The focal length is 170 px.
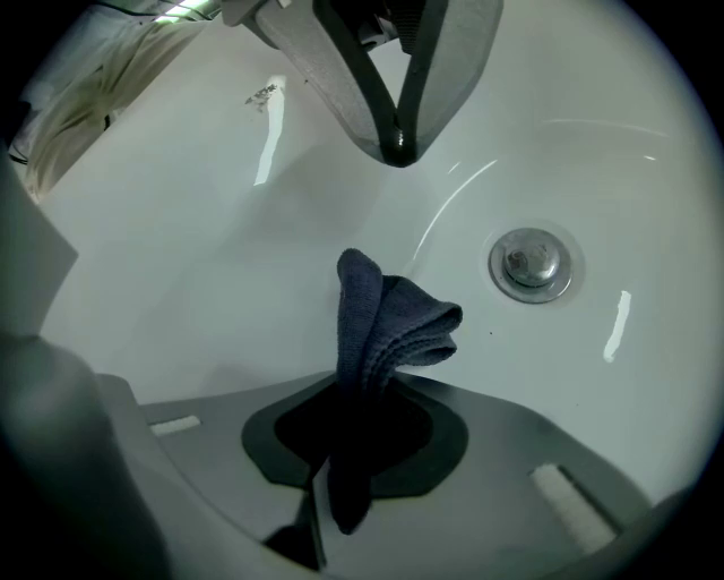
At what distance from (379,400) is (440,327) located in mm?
55

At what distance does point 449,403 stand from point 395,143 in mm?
100

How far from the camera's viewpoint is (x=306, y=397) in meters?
0.069

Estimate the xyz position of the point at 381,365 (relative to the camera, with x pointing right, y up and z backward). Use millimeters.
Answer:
(10, -41, -85)

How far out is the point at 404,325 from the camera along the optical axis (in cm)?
9.2

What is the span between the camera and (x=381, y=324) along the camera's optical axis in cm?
9.3

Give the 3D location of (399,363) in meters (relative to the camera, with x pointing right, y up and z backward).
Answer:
(0.020, -0.040, -0.087)

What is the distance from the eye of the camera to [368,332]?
0.090 meters

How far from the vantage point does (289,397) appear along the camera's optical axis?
68 millimetres

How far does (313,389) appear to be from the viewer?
7.6 cm

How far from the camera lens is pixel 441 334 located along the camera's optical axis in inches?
3.75

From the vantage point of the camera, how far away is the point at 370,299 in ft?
0.307

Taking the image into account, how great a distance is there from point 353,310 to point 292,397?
5.3 cm

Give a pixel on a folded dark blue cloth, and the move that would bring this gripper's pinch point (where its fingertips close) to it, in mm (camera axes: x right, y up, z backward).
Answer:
(389,322), offset (22, 34, 13)

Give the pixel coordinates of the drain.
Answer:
(532, 262)
